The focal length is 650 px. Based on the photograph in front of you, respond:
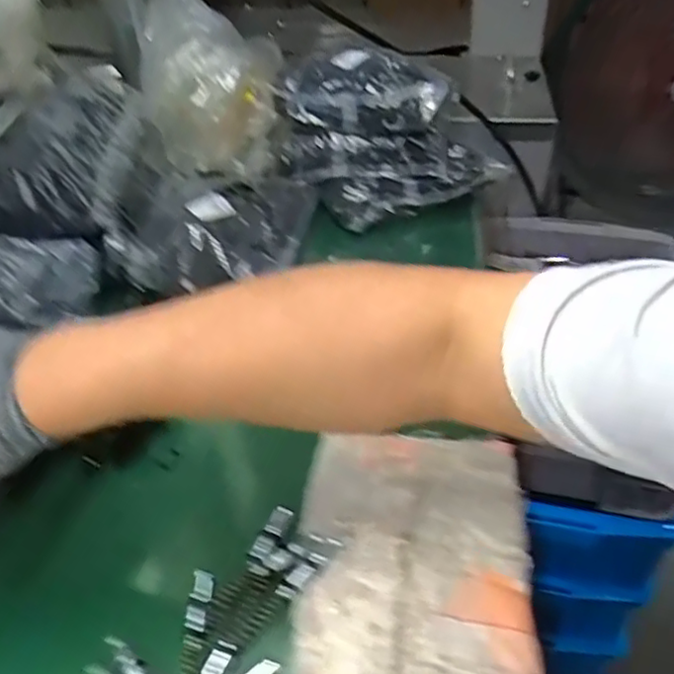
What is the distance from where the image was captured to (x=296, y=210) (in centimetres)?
71.1

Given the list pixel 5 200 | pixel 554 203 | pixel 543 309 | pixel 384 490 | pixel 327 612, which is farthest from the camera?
pixel 554 203

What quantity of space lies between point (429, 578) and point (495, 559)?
46mm

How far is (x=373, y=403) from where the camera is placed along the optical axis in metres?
0.347

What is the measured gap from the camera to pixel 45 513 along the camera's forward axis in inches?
19.46

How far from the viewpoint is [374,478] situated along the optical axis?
1.545 ft

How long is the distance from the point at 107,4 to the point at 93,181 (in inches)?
12.00

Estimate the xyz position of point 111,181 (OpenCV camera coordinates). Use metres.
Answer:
(-0.220, -0.152, 0.632)

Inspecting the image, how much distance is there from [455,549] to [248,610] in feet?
0.453

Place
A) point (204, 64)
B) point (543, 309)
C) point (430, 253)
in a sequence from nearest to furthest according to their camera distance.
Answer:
point (543, 309) → point (204, 64) → point (430, 253)

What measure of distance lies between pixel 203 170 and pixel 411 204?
0.850 feet

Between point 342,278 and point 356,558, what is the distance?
199 millimetres

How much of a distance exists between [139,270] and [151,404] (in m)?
0.329

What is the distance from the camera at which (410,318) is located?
0.328 meters

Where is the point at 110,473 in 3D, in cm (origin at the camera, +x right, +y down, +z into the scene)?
(-17.4, 10.5, 49.7)

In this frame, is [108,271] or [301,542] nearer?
[301,542]

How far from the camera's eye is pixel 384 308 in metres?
0.329

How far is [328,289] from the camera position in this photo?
33.2cm

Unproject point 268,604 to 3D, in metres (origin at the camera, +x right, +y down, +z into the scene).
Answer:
(-0.043, 0.167, 0.405)

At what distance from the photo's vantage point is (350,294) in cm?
33.2

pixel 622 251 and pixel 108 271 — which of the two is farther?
pixel 622 251

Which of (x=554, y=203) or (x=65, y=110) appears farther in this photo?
(x=554, y=203)

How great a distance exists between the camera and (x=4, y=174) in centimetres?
59.3
